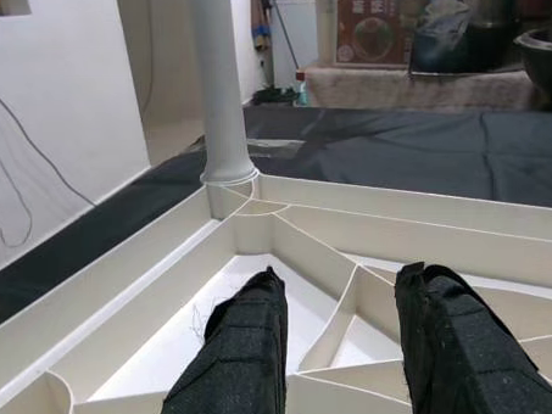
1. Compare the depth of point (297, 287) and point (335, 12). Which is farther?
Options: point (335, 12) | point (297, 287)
point (335, 12)
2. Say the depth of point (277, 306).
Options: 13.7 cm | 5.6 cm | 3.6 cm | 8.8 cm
8.8 cm
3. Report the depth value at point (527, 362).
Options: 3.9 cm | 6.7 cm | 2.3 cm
6.7 cm
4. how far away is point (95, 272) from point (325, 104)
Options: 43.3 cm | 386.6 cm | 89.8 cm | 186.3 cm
89.8 cm
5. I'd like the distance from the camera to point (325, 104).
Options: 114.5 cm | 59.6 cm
114.5 cm
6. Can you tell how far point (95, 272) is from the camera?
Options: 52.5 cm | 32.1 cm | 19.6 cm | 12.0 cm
32.1 cm
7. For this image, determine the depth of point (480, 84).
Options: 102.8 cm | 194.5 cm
102.8 cm
